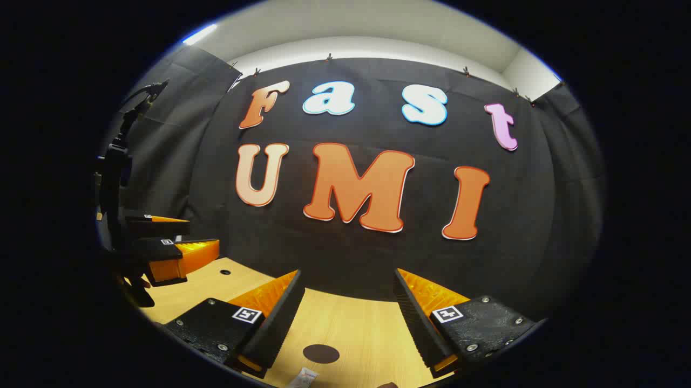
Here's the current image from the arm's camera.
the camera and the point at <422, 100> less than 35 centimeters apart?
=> no
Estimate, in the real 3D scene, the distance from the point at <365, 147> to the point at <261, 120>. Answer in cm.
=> About 59.6 centimeters.
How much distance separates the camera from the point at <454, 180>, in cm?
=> It's about 59.5 centimeters away.
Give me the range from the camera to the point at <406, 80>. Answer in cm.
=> Around 63.3 centimeters.
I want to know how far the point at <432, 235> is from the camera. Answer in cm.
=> It's 61.4 centimeters away.
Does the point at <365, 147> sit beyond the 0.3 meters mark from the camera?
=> yes
